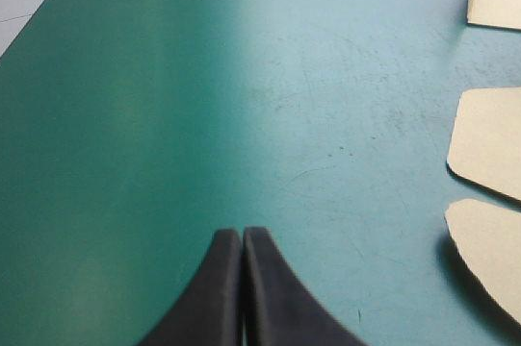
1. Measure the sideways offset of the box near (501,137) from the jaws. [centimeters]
Approximately 21.3 cm to the right.
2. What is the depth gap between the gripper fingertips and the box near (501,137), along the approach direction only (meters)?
Still 0.258 m.
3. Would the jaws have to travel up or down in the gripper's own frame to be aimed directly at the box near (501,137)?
It's down in the gripper's frame.
